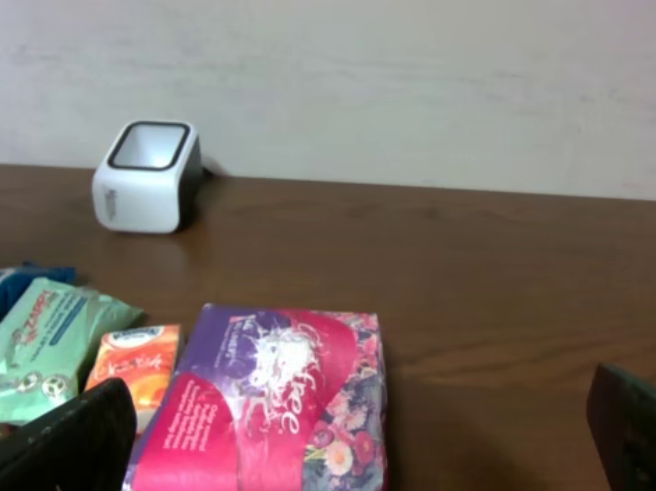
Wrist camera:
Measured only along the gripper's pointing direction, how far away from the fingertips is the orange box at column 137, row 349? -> 16.3 cm ahead.
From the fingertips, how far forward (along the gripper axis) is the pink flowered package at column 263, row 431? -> About 8.5 cm, forward only.
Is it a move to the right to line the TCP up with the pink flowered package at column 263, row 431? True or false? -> false
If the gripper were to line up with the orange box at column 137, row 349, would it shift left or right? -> Left, that's it.
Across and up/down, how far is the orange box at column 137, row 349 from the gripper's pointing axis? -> Move 13.8 cm to the left and 10.8 cm down.
